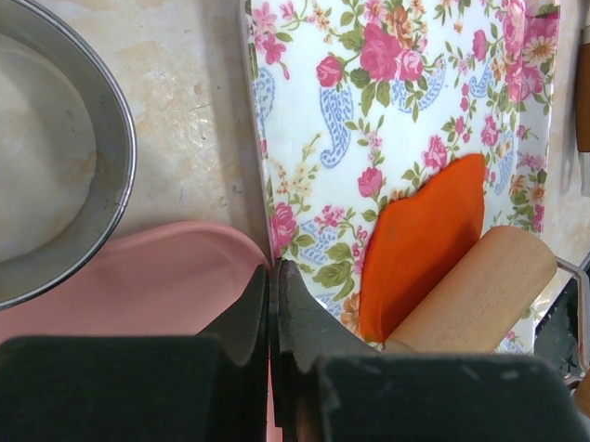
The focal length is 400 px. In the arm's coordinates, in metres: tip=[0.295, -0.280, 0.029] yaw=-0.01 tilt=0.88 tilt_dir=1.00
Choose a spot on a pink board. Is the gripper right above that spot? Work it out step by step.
Pink board: pixel (166, 275)
Where the gripper would land: (258, 263)
Gap right in the image: about -0.038 m
Gap up in the image: about 0.002 m
Image right, in the arm's axes = (cos(yaw), sin(yaw)) = (cos(-0.01), sin(-0.01)) = (1.000, -0.010)
Image up, in the arm's axes = (-sin(yaw), cos(yaw)) = (0.010, 1.000)
Move = gap right * image right + gap up * image up = -0.038 * (1.000, -0.010) + 0.002 * (0.010, 1.000) = (-0.038, 0.002) m
Target = tip + move = (0.295, -0.280) + (-0.038, 0.002) = (0.257, -0.278) m
Distance to move = sqrt((-0.038)^2 + 0.002^2) = 0.038 m
Lined up (within 0.02 m)? 0.038 >= 0.02, so no
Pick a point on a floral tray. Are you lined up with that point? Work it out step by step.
Floral tray: pixel (401, 82)
Where the gripper would land: (258, 263)
Gap right in the image: about 0.077 m
Gap up in the image: about 0.077 m
Image right, in the arm's axes = (cos(yaw), sin(yaw)) = (cos(-0.01), sin(-0.01)) = (1.000, -0.010)
Image up, in the arm's axes = (-sin(yaw), cos(yaw)) = (0.010, 1.000)
Move = gap right * image right + gap up * image up = 0.077 * (1.000, -0.010) + 0.077 * (0.010, 1.000) = (0.078, 0.076) m
Target = tip + move = (0.295, -0.280) + (0.078, 0.076) = (0.373, -0.204) m
Distance to move = sqrt(0.078^2 + 0.076^2) = 0.109 m
Lined up (within 0.02 m)? 0.109 >= 0.02, so no
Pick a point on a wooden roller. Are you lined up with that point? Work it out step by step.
Wooden roller: pixel (462, 320)
Where the gripper would land: (258, 263)
Gap right in the image: about 0.092 m
Gap up in the image: about -0.034 m
Image right, in the arm's axes = (cos(yaw), sin(yaw)) = (cos(-0.01), sin(-0.01)) = (1.000, -0.010)
Image up, in the arm's axes = (-sin(yaw), cos(yaw)) = (0.010, 1.000)
Move = gap right * image right + gap up * image up = 0.092 * (1.000, -0.010) + (-0.034) * (0.010, 1.000) = (0.092, -0.035) m
Target = tip + move = (0.295, -0.280) + (0.092, -0.035) = (0.387, -0.315) m
Distance to move = sqrt(0.092^2 + (-0.035)^2) = 0.098 m
Lined up (within 0.02 m)? 0.098 >= 0.02, so no
